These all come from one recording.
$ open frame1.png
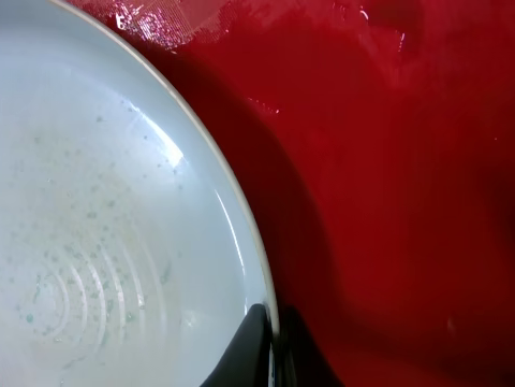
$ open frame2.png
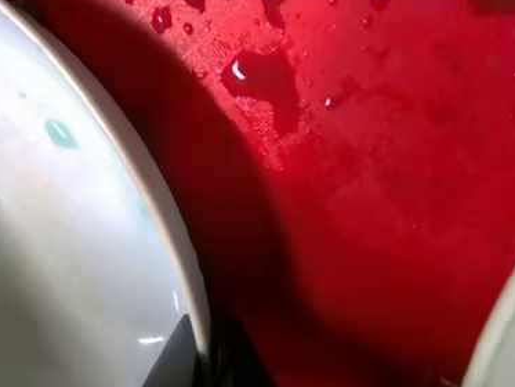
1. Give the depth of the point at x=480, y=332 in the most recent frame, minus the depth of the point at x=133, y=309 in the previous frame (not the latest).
-3.1 cm
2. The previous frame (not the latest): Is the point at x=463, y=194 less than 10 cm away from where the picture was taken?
Yes
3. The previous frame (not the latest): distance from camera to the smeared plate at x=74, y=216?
About 11.2 cm
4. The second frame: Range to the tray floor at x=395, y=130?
About 7.9 cm
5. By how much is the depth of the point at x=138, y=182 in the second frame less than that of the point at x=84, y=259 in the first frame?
2.6 cm
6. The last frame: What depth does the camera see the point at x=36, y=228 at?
About 10.9 cm
